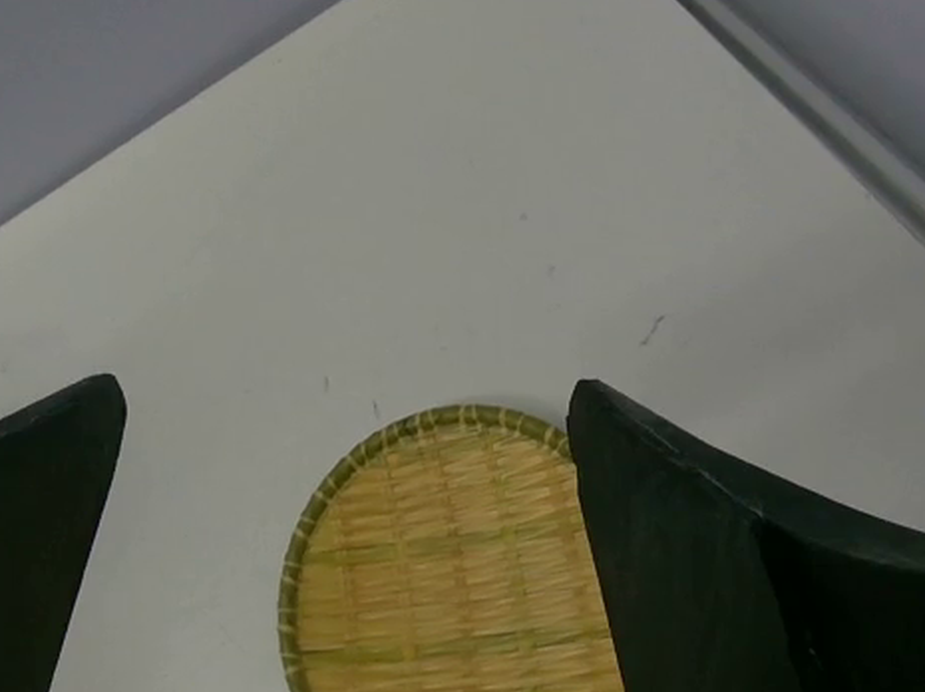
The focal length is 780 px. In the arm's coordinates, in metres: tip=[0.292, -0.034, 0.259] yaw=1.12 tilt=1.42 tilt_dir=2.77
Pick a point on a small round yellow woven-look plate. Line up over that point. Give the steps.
Small round yellow woven-look plate: pixel (444, 637)
Spot straight below the gripper: (609, 599)
Error right in the picture ≈ -0.073 m
Error up in the picture ≈ -0.012 m
Picture right, in the arm's axes = (cos(yaw), sin(yaw)) = (cos(1.12), sin(1.12)) = (0.436, 0.900)
Picture up, in the arm's axes = (-sin(yaw), cos(yaw)) = (-0.900, 0.436)
Move = error right · picture right + error up · picture up = -0.073 · (0.436, 0.900) + (-0.012) · (-0.900, 0.436) = (-0.021, -0.071) m
New position = tip + move = (0.292, -0.034) + (-0.021, -0.071) = (0.271, -0.105) m
Length of the move = √((-0.021)² + (-0.071)²) = 0.074 m
Lined up already (within 0.02 m)? 0.074 ≥ 0.02, so no
